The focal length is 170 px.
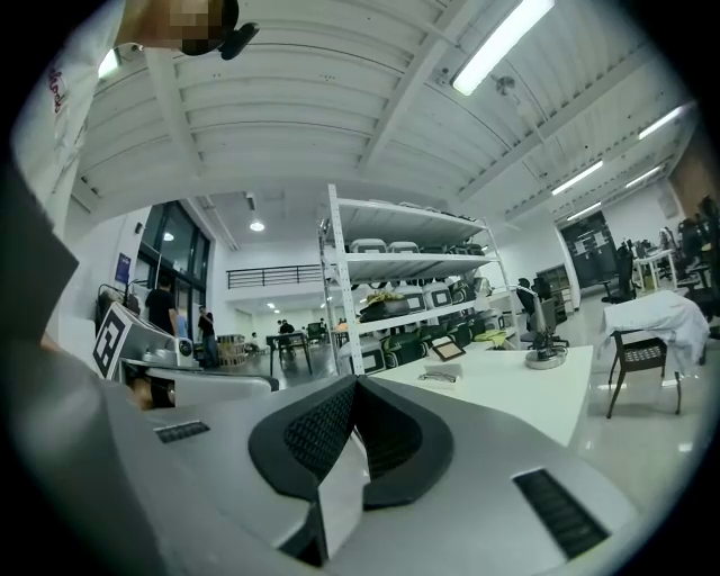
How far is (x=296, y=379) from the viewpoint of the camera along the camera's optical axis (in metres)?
2.428

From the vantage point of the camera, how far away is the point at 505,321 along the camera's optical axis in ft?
5.199

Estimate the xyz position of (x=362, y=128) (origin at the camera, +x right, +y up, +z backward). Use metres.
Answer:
(0.029, 1.648, -1.387)

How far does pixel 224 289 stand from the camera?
17.845 ft

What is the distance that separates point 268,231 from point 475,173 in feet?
20.658

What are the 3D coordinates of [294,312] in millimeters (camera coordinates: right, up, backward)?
(-2487, -951, -6141)

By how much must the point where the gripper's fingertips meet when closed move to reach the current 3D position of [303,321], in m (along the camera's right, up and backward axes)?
(-2.125, -1.229, -6.021)

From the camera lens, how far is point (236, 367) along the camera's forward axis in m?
3.656

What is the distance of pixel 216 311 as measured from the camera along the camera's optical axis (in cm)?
477.6

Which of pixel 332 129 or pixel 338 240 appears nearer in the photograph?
pixel 338 240

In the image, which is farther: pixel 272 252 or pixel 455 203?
pixel 272 252

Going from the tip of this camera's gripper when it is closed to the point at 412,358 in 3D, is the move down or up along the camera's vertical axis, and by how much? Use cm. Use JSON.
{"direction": "down", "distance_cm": 46.6}

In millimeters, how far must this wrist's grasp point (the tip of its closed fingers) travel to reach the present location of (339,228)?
1001

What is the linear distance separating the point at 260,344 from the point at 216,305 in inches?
84.48

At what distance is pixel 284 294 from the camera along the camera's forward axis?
614.7 centimetres

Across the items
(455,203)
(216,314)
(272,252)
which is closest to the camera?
(455,203)

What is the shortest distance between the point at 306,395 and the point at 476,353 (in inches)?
38.11

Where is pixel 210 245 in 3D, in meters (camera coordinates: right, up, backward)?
(-5.374, 1.491, -4.877)

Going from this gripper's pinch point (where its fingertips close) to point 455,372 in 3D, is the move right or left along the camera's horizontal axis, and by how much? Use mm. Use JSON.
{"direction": "right", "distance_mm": 354}

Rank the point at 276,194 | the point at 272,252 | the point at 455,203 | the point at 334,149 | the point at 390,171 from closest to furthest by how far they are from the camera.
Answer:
1. the point at 334,149
2. the point at 390,171
3. the point at 455,203
4. the point at 276,194
5. the point at 272,252

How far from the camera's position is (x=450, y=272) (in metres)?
1.909

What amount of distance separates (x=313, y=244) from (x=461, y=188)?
5.692 m

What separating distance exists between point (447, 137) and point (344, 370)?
2.684m

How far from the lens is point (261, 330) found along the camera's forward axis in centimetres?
582.1

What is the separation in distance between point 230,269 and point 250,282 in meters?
1.031

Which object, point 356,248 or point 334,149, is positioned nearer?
point 356,248

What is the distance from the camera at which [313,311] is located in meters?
6.344
